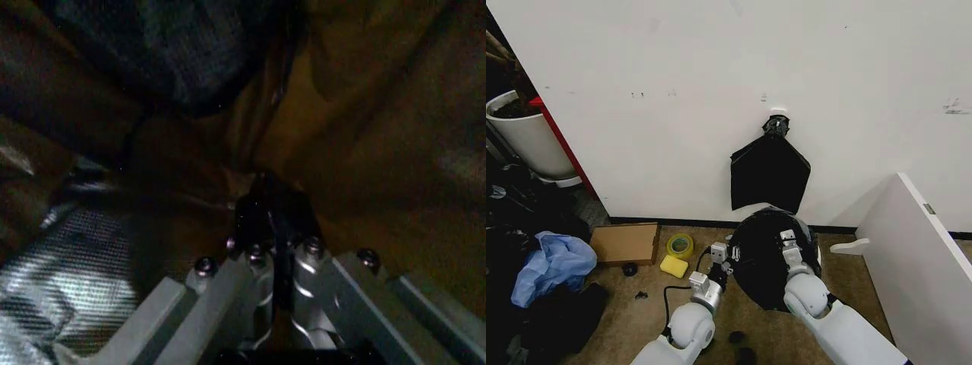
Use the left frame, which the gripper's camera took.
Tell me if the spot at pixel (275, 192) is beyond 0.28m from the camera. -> No
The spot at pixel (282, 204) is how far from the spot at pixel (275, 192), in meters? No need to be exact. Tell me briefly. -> From the spot at pixel (275, 192) to the spot at pixel (282, 204) it is 0.01m.
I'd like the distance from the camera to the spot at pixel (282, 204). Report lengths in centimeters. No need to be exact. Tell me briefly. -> The camera sees the spot at pixel (282, 204) at a depth of 12cm.
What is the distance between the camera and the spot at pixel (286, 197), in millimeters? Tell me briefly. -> From the viewpoint of this photo, the spot at pixel (286, 197) is 122mm away.
